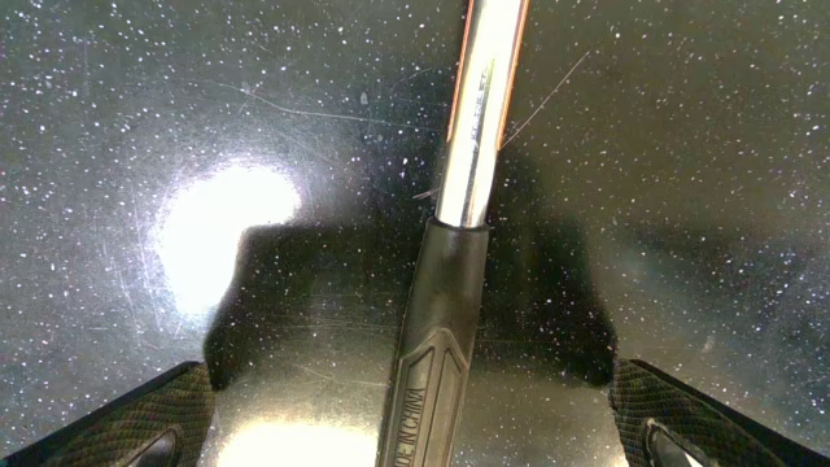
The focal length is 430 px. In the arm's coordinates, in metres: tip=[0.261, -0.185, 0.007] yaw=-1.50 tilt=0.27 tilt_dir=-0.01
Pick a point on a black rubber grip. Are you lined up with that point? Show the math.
Black rubber grip: at (448, 299)
Going straight down, the gripper lands at: (413, 367)
Gap right in the picture ≈ 0.007 m
Gap up in the picture ≈ 0.022 m
Picture right, in the arm's axes = (cos(yaw), sin(yaw)) = (cos(-1.50), sin(-1.50)) = (0.071, -0.997)
Picture up, in the arm's axes = (-sin(yaw), cos(yaw)) = (0.997, 0.071)
Move = gap right · picture right + gap up · picture up = 0.007 · (0.071, -0.997) + 0.022 · (0.997, 0.071) = (0.022, -0.005) m
Goal = tip + move = (0.261, -0.185) + (0.022, -0.005) = (0.283, -0.190) m
Length of the move = √(0.022² + (-0.005)²) = 0.023 m
Lined up (within 0.02 m)? 0.023 ≥ 0.02, so no
